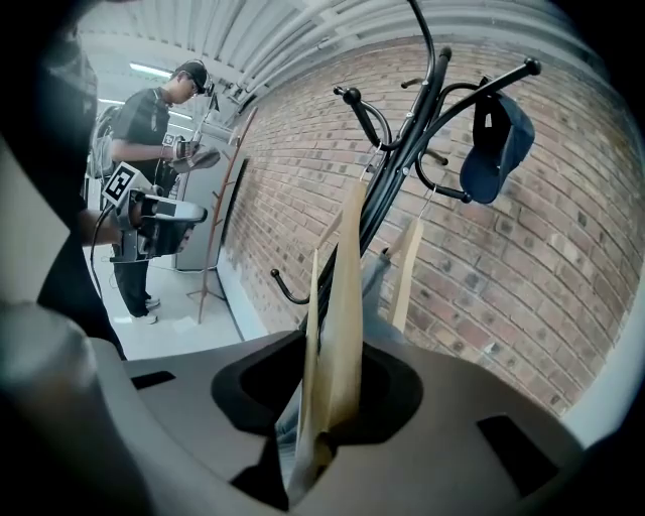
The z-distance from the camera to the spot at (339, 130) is 25.4 in.
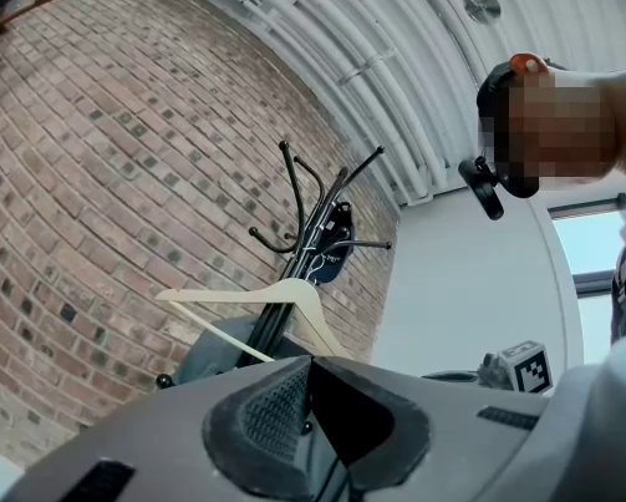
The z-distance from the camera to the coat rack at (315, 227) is 17.9 in.
